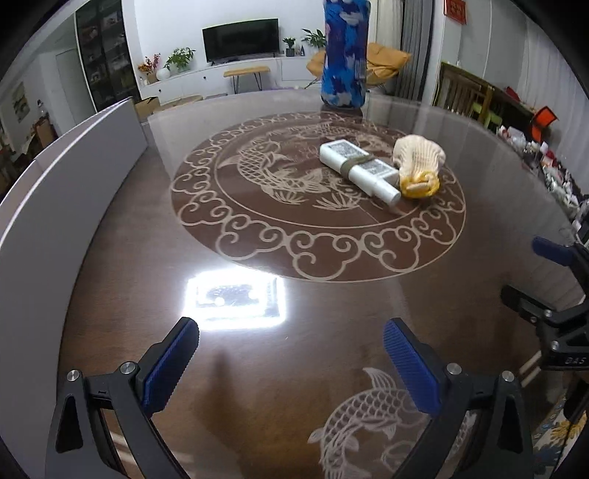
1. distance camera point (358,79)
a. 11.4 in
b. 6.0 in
a
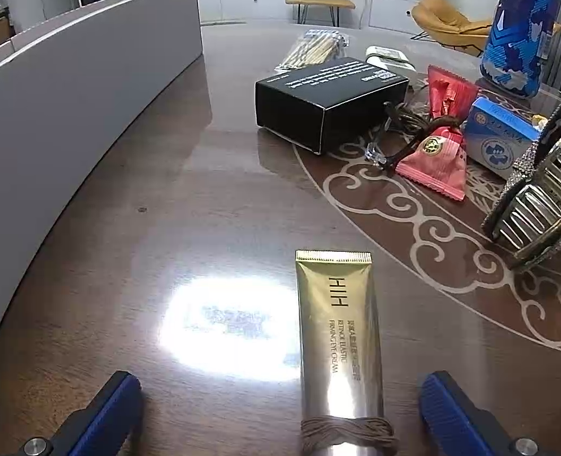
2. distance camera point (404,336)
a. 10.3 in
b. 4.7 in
b
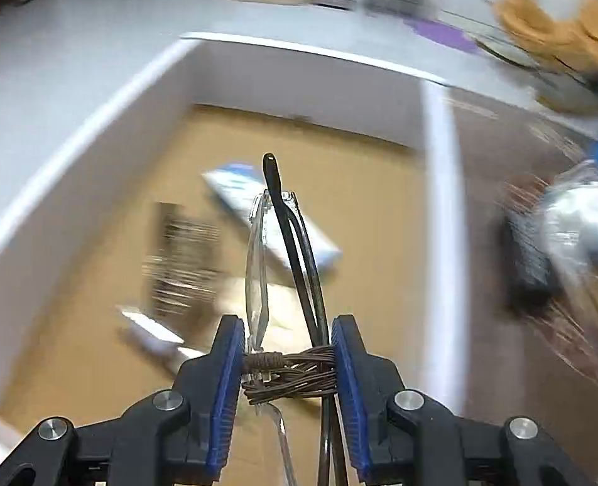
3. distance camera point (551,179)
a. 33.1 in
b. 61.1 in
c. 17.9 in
c
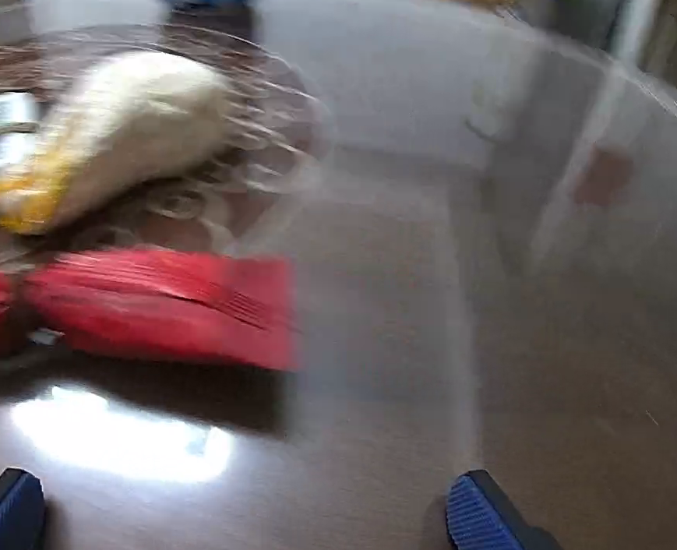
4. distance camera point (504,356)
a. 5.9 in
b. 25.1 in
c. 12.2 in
a
